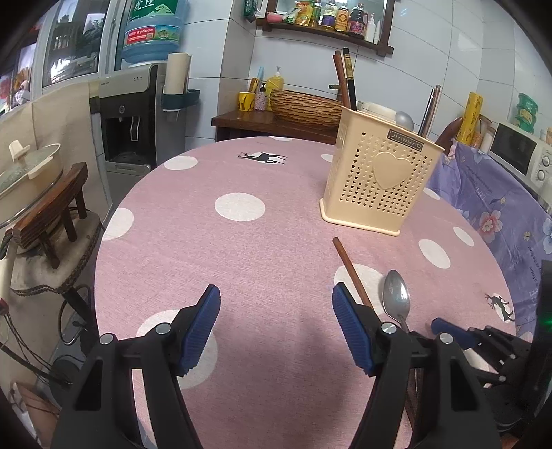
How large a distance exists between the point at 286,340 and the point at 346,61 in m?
0.320

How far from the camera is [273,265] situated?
0.218m

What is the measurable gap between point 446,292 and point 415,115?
1.262 meters

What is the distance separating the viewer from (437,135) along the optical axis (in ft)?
3.239

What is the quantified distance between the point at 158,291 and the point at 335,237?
21.1 cm

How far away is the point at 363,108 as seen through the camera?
683mm

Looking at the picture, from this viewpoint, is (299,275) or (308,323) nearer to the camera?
(308,323)

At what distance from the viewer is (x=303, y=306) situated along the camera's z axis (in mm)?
185

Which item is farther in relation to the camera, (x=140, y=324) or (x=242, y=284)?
(x=242, y=284)

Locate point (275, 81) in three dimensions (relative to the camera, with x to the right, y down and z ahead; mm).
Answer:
(-5, -828, 958)

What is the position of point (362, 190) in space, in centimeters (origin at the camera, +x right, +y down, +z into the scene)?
(11.2, -5.4, 25.8)

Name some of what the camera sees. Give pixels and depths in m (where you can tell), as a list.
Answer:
- pot (31, 173)
- basket (304, 107): 0.734 m
- pink dotted table (242, 242): 0.237 m
- brown chopstick (352, 273): 0.220 m
- metal spoon (397, 301): 0.182 m
- cream perforated utensil holder (380, 180): 0.242 m

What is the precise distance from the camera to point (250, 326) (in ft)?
0.530

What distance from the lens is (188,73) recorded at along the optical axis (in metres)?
0.562

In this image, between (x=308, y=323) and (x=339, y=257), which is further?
(x=339, y=257)

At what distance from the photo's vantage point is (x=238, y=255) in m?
0.221

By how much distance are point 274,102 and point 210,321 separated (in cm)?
92.9

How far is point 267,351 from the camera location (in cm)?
14.7
